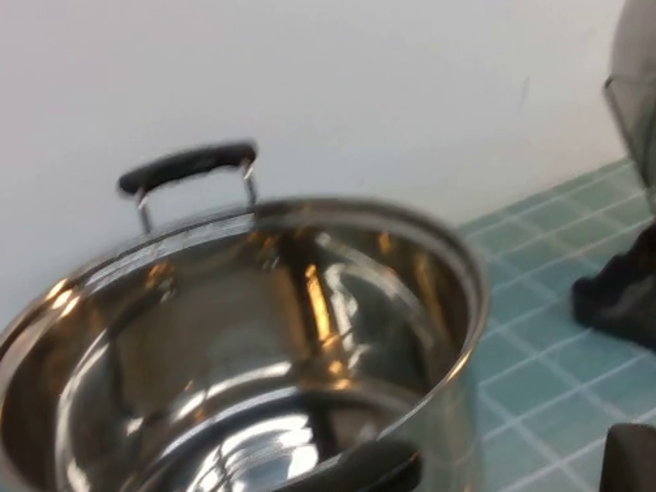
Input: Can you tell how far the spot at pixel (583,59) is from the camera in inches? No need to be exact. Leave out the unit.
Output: 25
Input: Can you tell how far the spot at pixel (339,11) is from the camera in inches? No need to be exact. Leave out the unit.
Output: 22
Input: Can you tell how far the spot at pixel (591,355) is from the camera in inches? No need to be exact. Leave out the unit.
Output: 19
